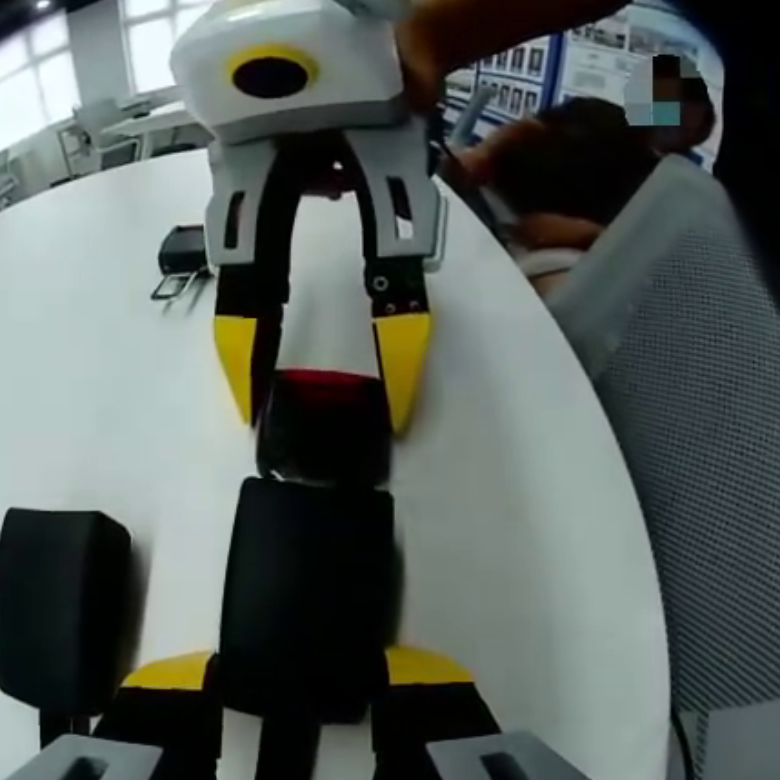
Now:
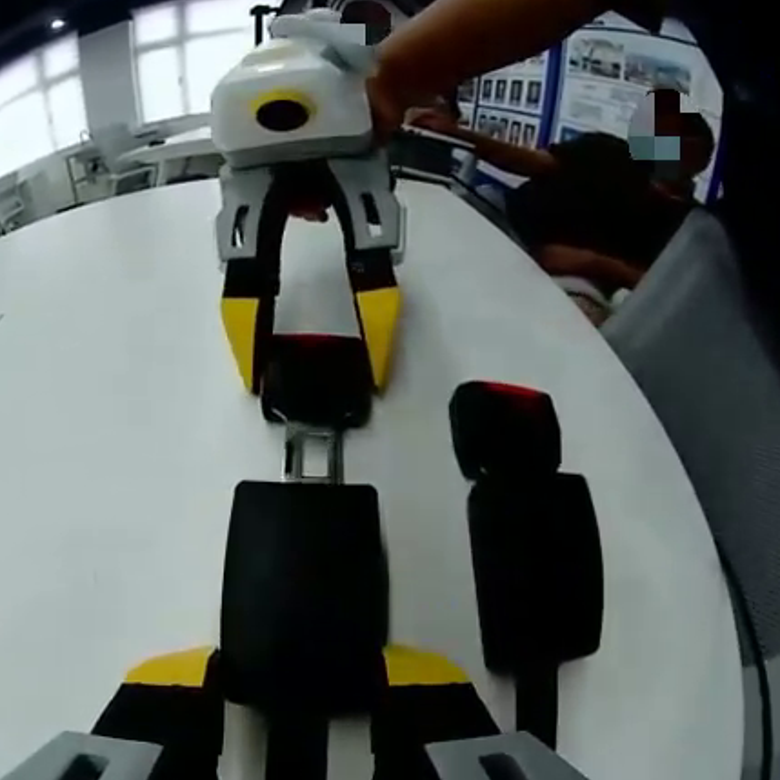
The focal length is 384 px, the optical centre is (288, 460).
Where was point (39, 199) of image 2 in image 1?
[31, 174]
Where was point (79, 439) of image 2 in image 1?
out of view
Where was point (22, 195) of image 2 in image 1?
[14, 171]
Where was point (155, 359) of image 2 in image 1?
[31, 362]
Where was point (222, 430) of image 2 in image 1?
[57, 432]
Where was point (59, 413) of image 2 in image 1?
out of view
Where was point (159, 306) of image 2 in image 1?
[52, 305]
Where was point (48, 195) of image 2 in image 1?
[40, 170]
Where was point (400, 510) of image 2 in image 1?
[180, 519]
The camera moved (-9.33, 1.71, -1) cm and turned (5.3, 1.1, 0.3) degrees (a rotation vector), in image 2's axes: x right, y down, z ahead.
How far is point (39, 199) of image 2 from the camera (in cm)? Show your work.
Match in image 1: (31, 174)
Lens distortion: too large to triangulate
Depth ≈ 251.5 cm
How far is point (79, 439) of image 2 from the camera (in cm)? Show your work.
Match in image 1: out of view, so can't triangulate
Depth ≈ 18.4 cm
